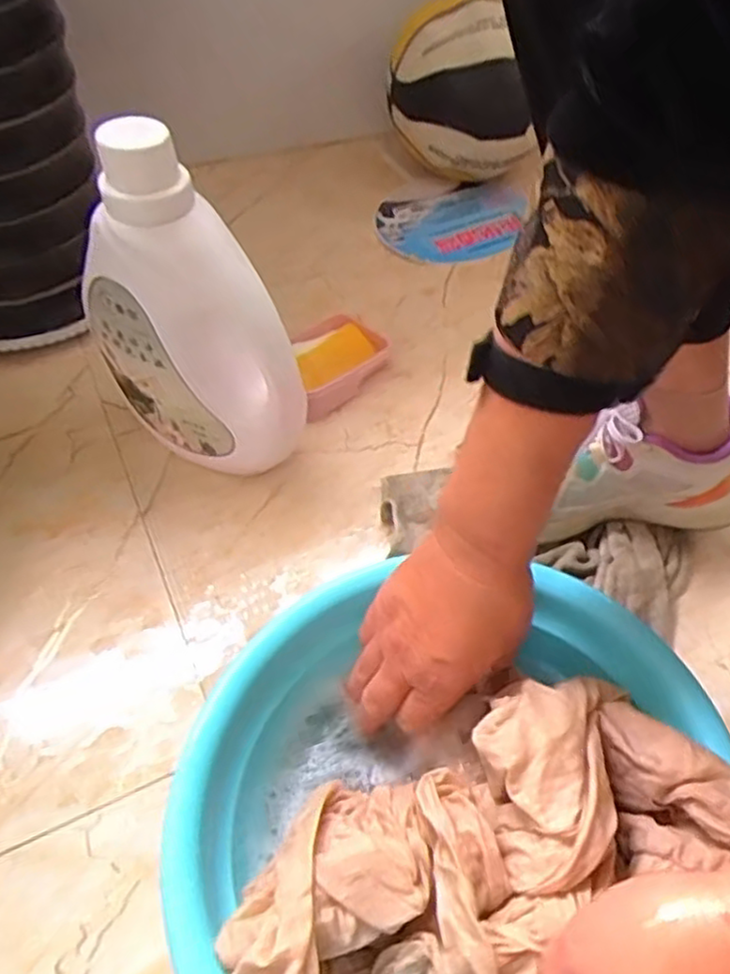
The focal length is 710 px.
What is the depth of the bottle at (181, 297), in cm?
56.5
